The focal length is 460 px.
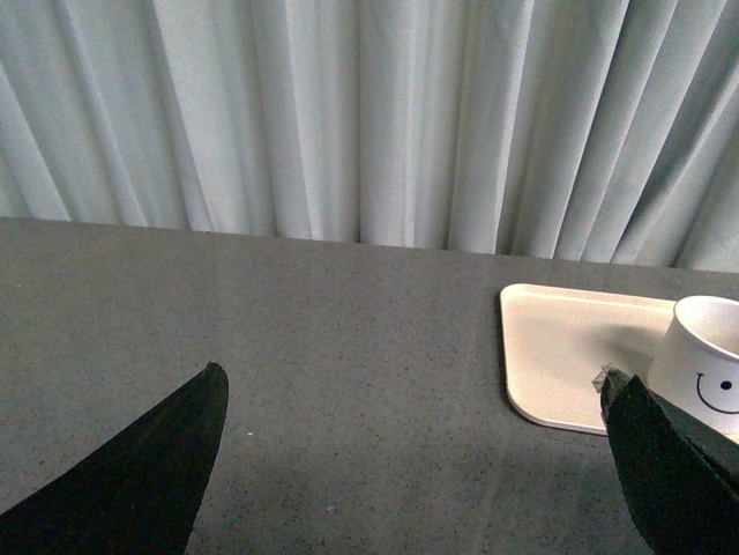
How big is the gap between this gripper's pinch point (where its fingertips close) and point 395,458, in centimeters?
28.4

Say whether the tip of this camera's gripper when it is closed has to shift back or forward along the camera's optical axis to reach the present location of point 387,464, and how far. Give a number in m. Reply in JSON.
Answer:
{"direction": "forward", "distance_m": 0.254}

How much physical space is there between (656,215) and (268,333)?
52.0cm

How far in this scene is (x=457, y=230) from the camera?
672 mm

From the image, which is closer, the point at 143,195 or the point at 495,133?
the point at 495,133

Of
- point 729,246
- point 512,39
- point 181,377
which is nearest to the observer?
point 181,377

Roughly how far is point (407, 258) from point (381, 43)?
280mm

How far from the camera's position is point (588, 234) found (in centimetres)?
63.4

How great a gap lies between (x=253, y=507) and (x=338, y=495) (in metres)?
0.060

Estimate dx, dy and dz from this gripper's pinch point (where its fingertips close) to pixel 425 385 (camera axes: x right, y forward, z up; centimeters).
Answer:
(4.4, 33.1, -7.4)

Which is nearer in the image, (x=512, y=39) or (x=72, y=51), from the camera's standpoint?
(x=512, y=39)

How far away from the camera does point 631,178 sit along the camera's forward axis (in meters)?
0.575

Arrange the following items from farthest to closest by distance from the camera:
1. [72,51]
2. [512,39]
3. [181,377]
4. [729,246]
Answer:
1. [729,246]
2. [72,51]
3. [512,39]
4. [181,377]

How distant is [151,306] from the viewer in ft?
1.769

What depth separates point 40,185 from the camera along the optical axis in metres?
0.696

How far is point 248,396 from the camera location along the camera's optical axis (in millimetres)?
416

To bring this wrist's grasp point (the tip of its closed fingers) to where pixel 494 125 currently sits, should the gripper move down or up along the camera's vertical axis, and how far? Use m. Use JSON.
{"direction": "up", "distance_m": 0.215}

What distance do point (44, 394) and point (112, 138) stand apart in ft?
1.253

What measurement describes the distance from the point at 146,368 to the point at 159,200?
0.358 meters

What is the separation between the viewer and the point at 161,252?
2.182 ft

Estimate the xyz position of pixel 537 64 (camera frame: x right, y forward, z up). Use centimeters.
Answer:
(19.8, 53.8, 25.8)

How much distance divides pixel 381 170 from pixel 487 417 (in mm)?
359

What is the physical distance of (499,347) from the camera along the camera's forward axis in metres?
0.485

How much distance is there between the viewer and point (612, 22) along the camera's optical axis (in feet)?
1.533

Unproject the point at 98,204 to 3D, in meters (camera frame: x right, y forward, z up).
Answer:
(-0.430, 0.728, 0.128)

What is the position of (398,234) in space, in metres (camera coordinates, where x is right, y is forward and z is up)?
(0.044, 0.679, 0.074)

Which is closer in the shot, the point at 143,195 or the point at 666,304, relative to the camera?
the point at 666,304
